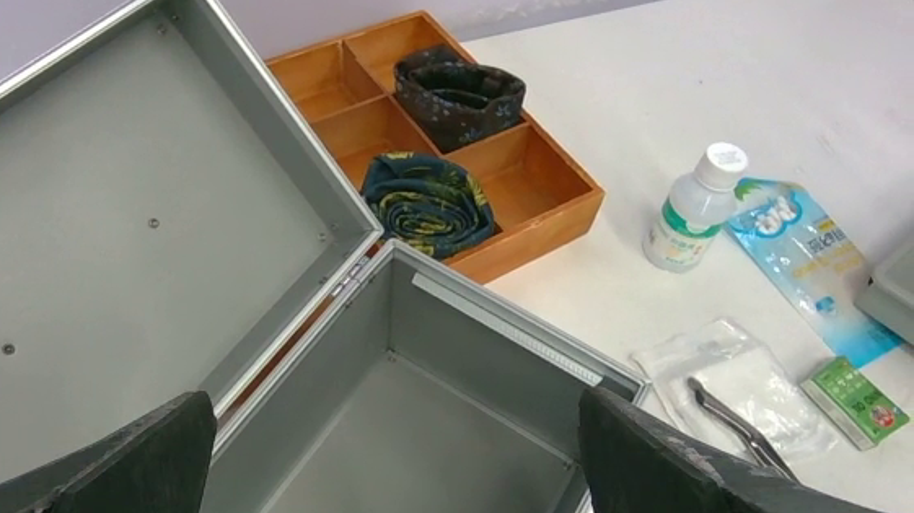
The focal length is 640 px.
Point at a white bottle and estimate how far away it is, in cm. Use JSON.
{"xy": [703, 201], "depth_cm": 43.8}
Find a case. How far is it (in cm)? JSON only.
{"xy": [116, 232], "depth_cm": 29.5}
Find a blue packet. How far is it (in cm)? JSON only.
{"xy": [781, 225], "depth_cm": 50.1}
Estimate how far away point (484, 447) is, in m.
0.41
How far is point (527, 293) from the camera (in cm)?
48.0
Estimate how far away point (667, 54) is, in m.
0.64
